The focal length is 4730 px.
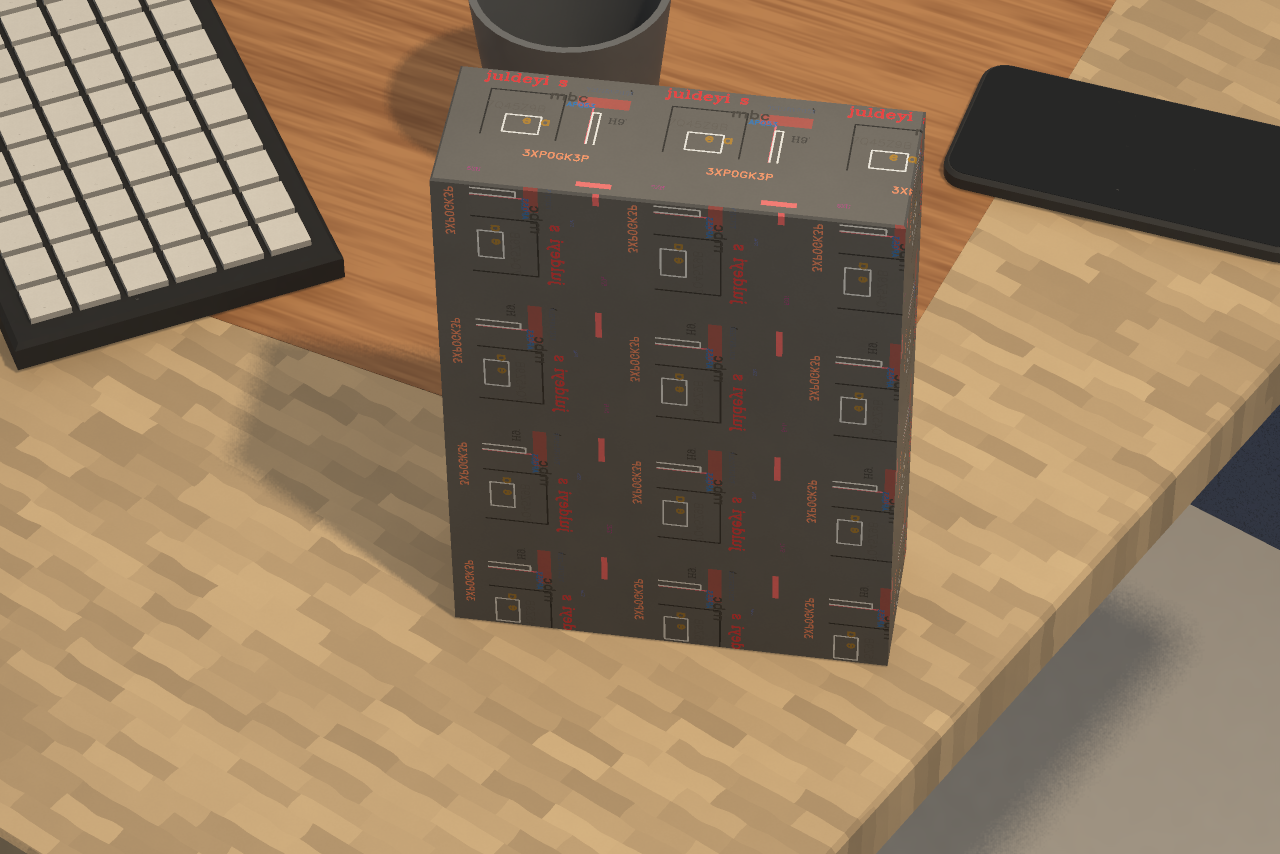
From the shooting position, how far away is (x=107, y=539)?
1719mm

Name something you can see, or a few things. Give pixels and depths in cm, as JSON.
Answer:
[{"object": "box", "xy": [677, 360], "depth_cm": 157.7}]

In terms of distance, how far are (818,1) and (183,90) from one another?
261 mm

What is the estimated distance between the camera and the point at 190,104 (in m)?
1.857

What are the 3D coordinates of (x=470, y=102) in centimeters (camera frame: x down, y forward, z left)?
(-10.7, 155.9, 5.6)

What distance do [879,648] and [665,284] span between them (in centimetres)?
18.5

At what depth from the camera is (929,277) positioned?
1.807 m

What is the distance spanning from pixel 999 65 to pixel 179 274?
1.115 feet

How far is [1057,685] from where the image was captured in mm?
2650

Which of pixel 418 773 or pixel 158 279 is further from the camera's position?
pixel 158 279

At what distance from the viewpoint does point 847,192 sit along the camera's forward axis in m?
1.527

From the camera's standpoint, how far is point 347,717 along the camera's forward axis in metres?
1.659

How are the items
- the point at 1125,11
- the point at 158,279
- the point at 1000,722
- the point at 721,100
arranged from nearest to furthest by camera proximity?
the point at 721,100 → the point at 158,279 → the point at 1125,11 → the point at 1000,722

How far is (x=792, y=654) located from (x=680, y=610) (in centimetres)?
4.3

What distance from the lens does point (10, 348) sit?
1777 mm

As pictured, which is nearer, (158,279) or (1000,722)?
(158,279)

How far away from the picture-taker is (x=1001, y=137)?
1.848 m

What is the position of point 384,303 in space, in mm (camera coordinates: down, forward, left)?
(-47, 1800, 97)
